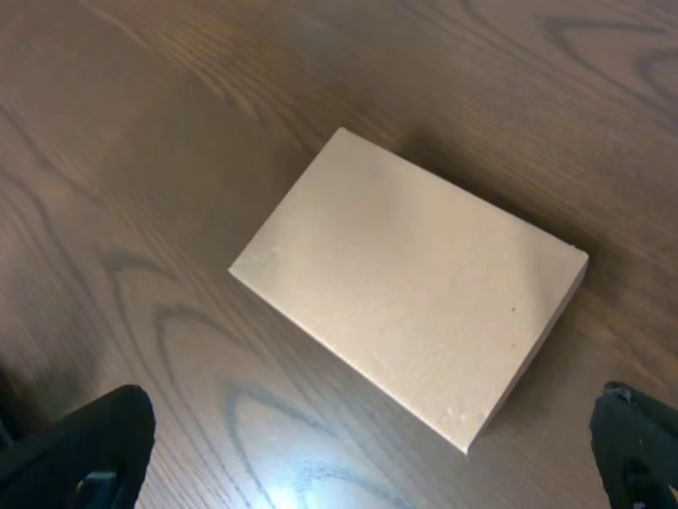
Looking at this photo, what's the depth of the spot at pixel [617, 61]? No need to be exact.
Roughly 40 centimeters.
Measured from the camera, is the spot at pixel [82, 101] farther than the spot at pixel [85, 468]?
Yes.
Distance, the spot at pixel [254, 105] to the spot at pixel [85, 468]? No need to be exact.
Roughly 48 centimeters.
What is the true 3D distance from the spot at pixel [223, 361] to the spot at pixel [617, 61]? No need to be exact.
Roughly 45 centimeters.
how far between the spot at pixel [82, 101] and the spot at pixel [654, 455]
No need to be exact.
Roughly 70 centimeters.
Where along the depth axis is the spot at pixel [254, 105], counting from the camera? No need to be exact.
Roughly 51 centimeters.
